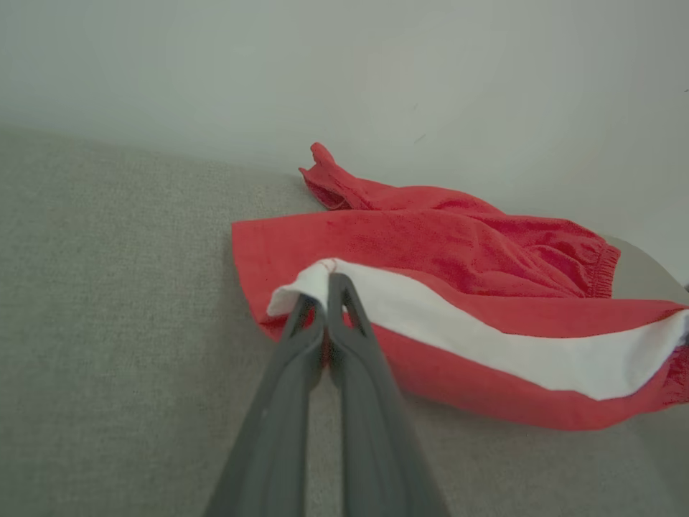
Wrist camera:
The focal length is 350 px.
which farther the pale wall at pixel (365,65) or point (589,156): point (589,156)
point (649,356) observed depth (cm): 20.9
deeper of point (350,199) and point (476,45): point (476,45)
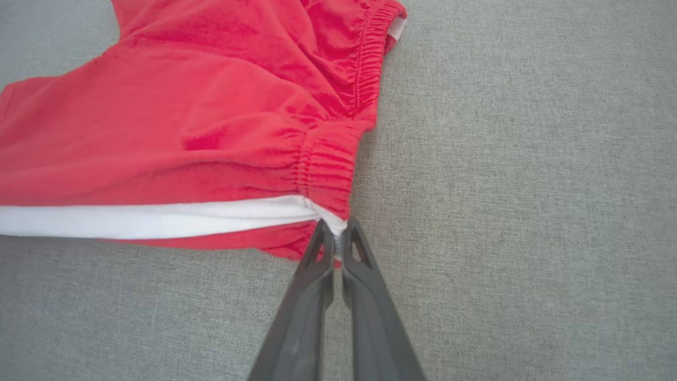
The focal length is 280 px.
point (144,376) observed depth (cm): 14.1
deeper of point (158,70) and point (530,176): point (158,70)
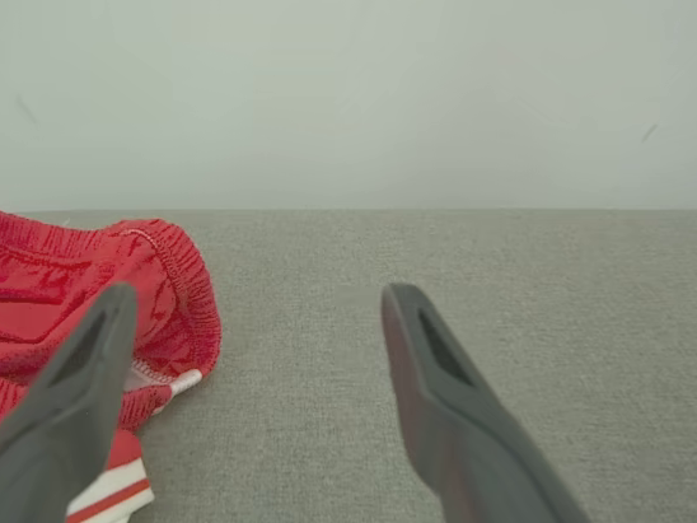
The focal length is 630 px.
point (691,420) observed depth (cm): 27.6
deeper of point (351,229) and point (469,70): point (469,70)
